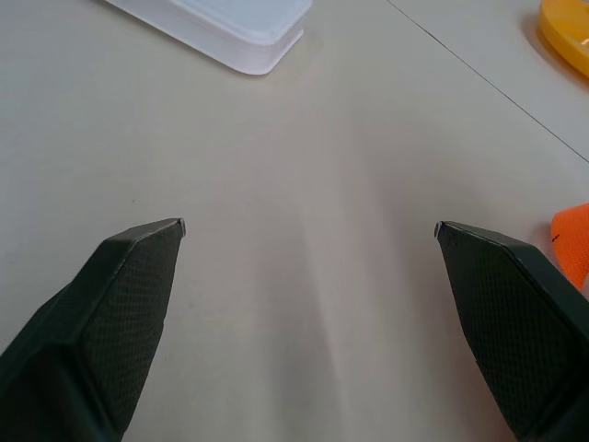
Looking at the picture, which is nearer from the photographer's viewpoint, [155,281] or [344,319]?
[155,281]

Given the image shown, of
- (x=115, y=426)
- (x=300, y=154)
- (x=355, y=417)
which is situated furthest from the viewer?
(x=300, y=154)

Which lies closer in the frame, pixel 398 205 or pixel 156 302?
pixel 156 302

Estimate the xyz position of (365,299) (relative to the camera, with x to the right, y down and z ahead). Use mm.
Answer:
(32, 33, 152)

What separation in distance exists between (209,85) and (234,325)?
124 mm

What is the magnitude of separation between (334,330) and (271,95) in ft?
0.422

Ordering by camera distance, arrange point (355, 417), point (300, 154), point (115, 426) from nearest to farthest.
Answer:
point (115, 426) → point (355, 417) → point (300, 154)

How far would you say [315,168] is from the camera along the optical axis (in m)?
0.182

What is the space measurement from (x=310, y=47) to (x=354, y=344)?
18.6cm

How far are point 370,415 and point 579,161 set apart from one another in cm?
25.6

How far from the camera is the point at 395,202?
0.186 m

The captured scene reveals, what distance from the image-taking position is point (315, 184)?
6.95 inches

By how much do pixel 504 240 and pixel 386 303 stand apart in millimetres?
86

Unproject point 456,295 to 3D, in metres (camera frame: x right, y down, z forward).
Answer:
(0.041, 0.018, 0.089)

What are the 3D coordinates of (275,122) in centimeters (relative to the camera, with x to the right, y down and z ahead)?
(-0.7, -5.1, 19.0)

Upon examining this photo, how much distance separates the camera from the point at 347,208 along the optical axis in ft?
0.574

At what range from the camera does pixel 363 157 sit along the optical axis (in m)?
0.196

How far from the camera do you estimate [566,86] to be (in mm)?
324

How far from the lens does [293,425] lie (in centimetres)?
12.0

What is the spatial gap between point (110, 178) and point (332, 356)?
11.1 centimetres

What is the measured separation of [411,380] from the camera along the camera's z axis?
138 mm

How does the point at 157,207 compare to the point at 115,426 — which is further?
the point at 157,207

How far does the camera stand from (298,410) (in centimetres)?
12.3
